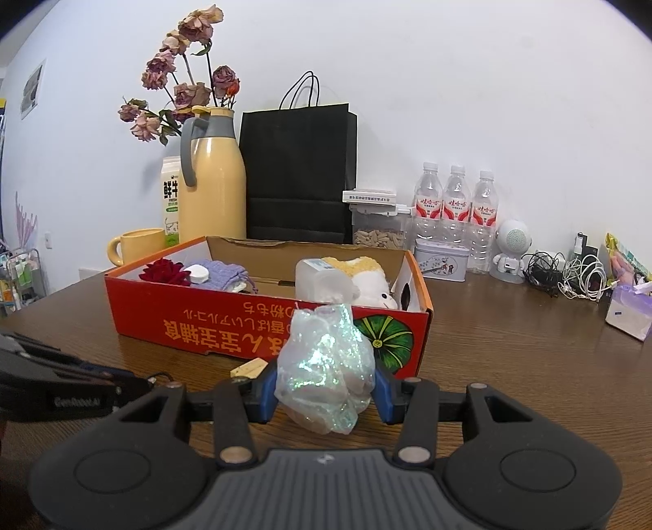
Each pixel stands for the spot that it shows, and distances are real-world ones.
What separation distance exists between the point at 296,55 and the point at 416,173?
0.426 metres

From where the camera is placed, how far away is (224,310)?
0.242 m

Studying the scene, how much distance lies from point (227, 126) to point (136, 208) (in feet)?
1.904

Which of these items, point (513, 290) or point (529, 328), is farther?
point (513, 290)

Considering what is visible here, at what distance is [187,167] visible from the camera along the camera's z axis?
44.6 centimetres

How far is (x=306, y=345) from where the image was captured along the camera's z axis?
0.408ft

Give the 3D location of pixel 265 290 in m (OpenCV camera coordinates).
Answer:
(-0.091, -0.005, 0.439)

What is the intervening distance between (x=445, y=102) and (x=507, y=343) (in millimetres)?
540

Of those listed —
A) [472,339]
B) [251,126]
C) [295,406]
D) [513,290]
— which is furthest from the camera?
[251,126]

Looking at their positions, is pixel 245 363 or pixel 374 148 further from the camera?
pixel 374 148

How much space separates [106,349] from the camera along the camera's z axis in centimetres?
25.8

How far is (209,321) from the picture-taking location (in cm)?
24.9

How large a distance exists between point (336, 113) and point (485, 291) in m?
0.437

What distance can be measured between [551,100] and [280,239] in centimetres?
74.0

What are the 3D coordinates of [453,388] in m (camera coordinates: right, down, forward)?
(0.110, 0.082, 0.238)

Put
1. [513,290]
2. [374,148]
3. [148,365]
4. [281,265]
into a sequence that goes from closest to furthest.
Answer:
1. [148,365]
2. [281,265]
3. [513,290]
4. [374,148]

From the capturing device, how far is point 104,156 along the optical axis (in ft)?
2.691

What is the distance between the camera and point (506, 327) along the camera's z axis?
0.357 meters

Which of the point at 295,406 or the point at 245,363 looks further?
the point at 245,363

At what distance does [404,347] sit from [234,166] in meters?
0.456

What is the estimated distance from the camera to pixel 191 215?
0.502 metres

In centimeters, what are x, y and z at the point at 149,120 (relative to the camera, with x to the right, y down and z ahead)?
(-39.4, -38.6, 50.7)

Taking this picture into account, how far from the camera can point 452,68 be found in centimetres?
50.3
